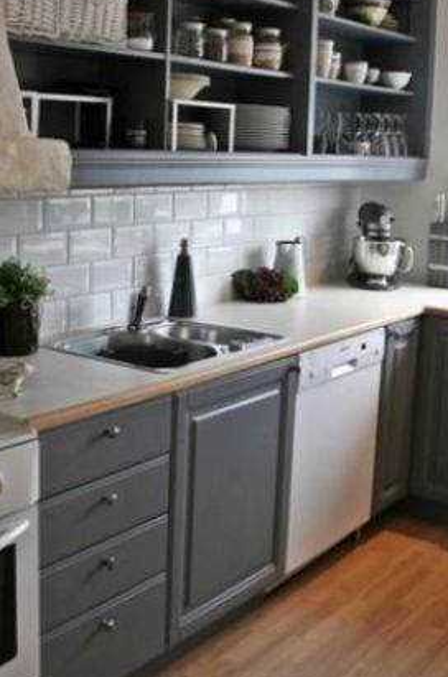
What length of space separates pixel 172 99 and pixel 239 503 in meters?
1.22

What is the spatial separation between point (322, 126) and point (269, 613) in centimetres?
198

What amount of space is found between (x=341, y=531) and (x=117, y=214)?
1359mm

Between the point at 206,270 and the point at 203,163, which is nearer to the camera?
the point at 203,163

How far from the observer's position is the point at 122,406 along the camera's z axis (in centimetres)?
230

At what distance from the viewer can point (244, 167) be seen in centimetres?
314

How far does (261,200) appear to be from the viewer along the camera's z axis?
3.77 metres

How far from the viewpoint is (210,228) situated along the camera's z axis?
3.51 meters

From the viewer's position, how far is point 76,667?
2320mm

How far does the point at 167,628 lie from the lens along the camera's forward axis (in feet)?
8.61

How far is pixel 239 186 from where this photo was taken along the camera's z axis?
3630mm

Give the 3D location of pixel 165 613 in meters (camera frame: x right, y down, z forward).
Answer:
(-0.16, 0.73, 2.61)

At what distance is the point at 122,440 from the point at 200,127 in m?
1.14

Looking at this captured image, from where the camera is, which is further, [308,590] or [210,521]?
[308,590]

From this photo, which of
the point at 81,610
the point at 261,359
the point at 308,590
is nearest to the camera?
the point at 81,610

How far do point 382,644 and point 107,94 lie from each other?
1.84 meters

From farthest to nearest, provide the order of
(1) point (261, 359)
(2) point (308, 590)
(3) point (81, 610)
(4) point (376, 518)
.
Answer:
(4) point (376, 518)
(2) point (308, 590)
(1) point (261, 359)
(3) point (81, 610)

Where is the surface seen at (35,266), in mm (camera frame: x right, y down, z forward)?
(-562, -215, 2807)

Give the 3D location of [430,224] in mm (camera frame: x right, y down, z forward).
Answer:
(931, -514, 4317)

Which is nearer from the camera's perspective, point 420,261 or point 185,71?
point 185,71

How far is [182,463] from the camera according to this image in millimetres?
2546

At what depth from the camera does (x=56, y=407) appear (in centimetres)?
213

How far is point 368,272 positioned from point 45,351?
71.2 inches
